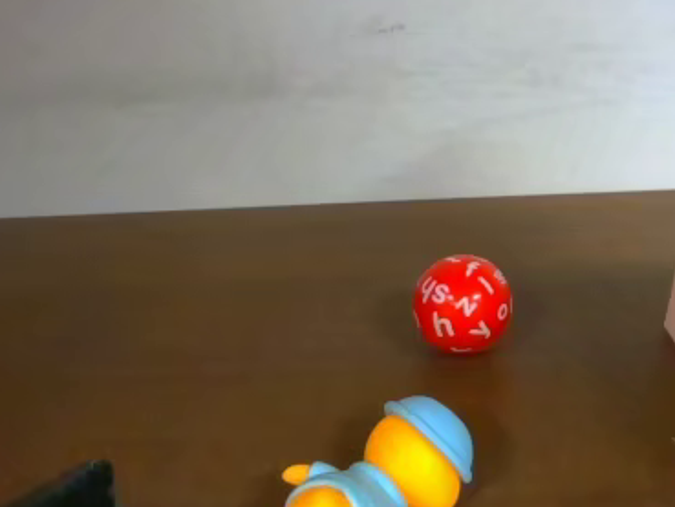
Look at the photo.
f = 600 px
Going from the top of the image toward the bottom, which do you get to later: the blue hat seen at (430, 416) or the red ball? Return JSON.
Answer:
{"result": "the blue hat"}
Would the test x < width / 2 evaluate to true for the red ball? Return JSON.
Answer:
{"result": "no"}
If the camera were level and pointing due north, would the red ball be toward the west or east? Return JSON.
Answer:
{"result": "east"}
